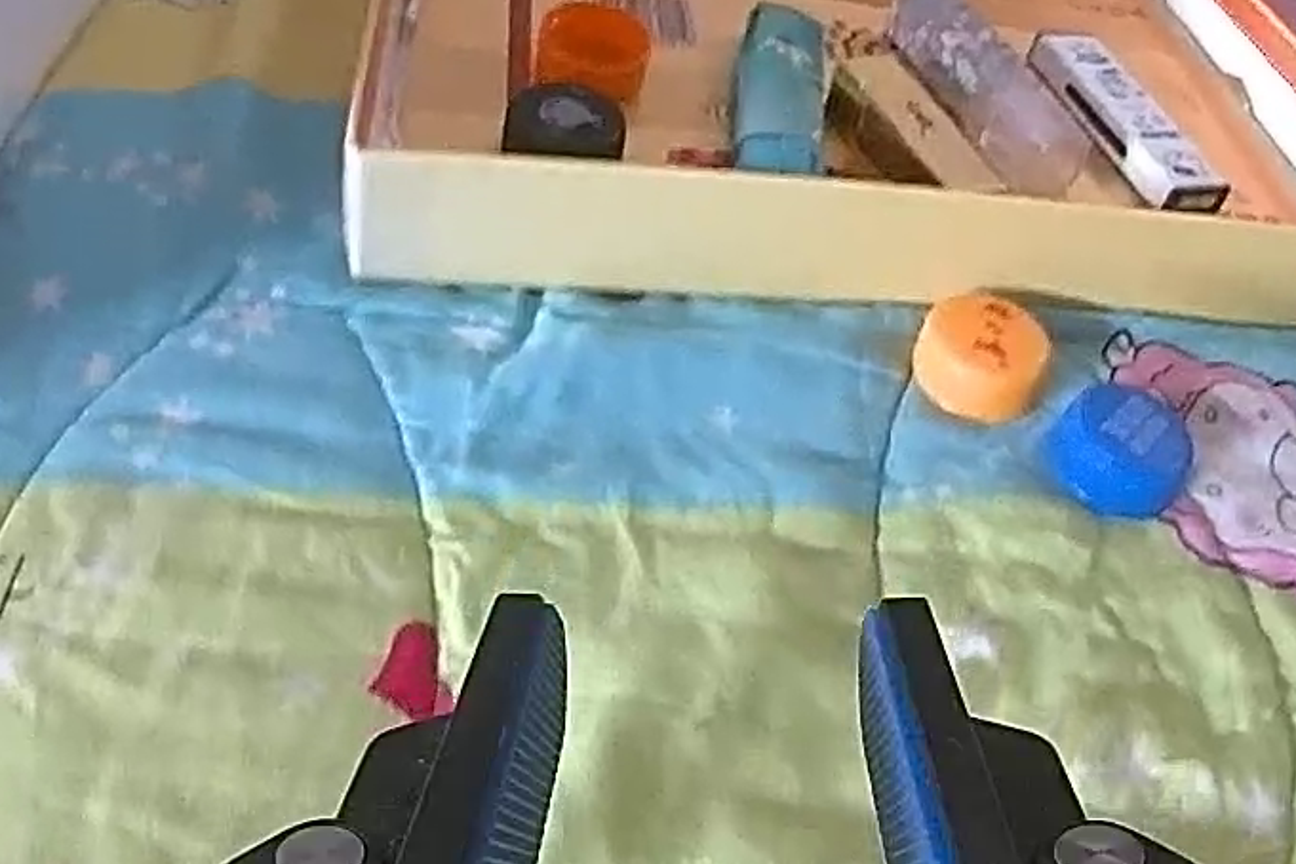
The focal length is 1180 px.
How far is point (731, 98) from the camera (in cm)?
30.8
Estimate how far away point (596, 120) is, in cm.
28.0
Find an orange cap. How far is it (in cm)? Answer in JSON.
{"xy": [981, 356], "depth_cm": 24.5}
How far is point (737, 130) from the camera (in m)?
0.29
